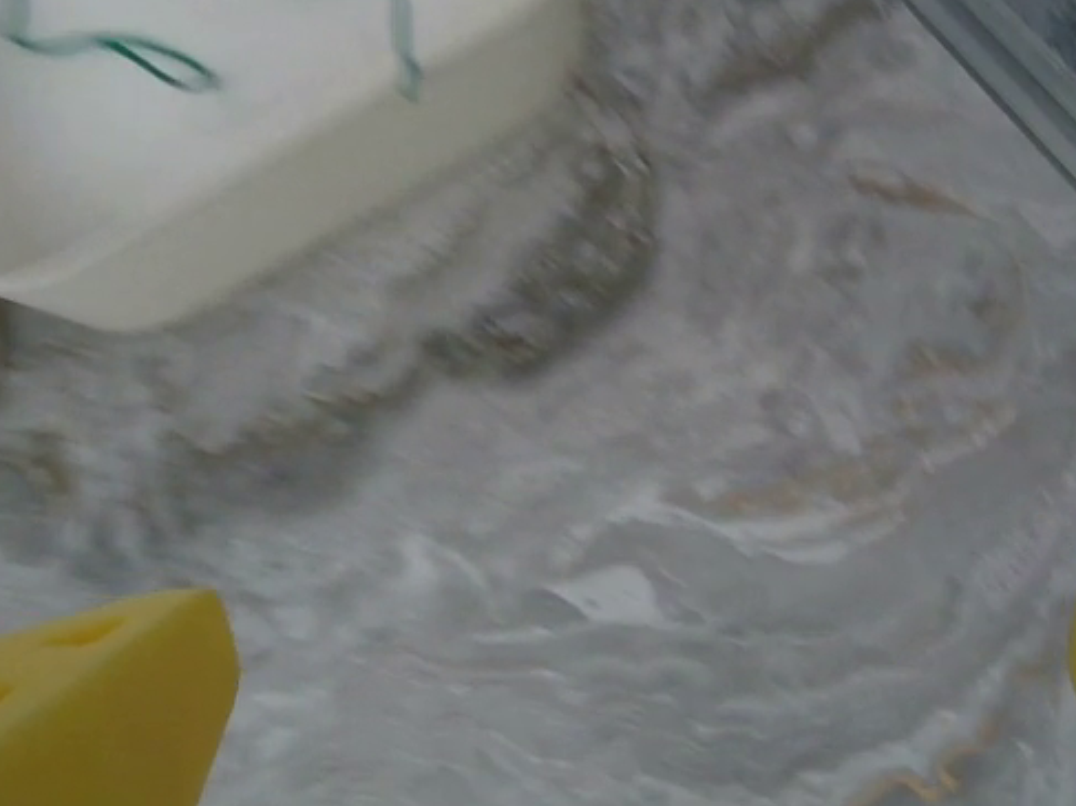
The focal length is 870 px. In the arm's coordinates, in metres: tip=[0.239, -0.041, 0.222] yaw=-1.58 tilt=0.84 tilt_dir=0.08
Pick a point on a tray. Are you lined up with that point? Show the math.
Tray: pixel (107, 197)
Spot straight below the gripper: (721, 646)
Gap right in the picture ≈ -0.248 m
Gap up in the picture ≈ 0.181 m
Picture right, in the arm's axes = (cos(yaw), sin(yaw)) = (cos(-1.58), sin(-1.58)) = (-0.009, -1.000)
Picture up, in the arm's axes = (-sin(yaw), cos(yaw)) = (1.000, -0.009)
Move = gap right * picture right + gap up * picture up = -0.248 * (-0.009, -1.000) + 0.181 * (1.000, -0.009) = (0.183, 0.246) m
Target = tip + move = (0.239, -0.041) + (0.183, 0.246) = (0.422, 0.205) m
Length of the move = sqrt(0.183^2 + 0.246^2) = 0.307 m
Lined up (within 0.02 m)? 0.307 >= 0.02, so no
